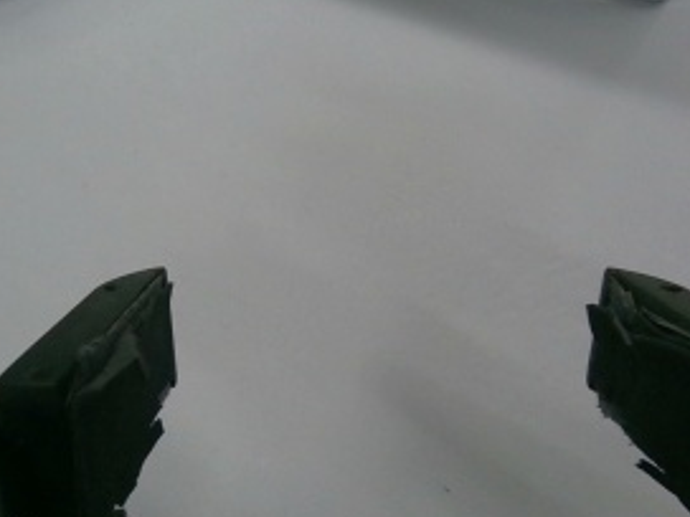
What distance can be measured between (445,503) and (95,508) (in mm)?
93

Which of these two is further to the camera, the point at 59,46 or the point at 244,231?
the point at 59,46

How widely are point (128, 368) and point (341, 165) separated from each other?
0.122 m

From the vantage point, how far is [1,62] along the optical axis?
22.4 centimetres

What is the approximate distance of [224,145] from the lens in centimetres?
19.3

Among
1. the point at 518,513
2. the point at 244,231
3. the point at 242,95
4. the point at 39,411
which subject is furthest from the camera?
the point at 242,95

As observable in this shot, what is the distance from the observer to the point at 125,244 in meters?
0.179

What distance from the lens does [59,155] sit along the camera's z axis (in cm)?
19.8

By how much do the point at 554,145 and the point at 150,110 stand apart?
143 millimetres

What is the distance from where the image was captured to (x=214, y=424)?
149 mm

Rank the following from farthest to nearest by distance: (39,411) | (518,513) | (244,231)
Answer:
(244,231) → (518,513) → (39,411)

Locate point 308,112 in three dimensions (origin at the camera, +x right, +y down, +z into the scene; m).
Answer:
(-0.013, -0.051, 0.196)

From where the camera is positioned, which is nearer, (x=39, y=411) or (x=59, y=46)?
(x=39, y=411)

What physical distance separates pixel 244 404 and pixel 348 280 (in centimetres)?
4.7

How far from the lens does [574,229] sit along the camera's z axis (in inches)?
6.55

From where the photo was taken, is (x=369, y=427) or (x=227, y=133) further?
(x=227, y=133)

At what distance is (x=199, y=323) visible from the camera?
163 millimetres

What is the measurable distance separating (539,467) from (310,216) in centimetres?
9.7

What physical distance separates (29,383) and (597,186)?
16.3 cm

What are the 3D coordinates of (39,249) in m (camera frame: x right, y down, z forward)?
(-0.102, -0.003, 0.181)

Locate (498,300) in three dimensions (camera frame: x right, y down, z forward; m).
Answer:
(0.044, 0.012, 0.158)

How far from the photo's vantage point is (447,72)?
198 millimetres

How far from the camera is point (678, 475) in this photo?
77 mm
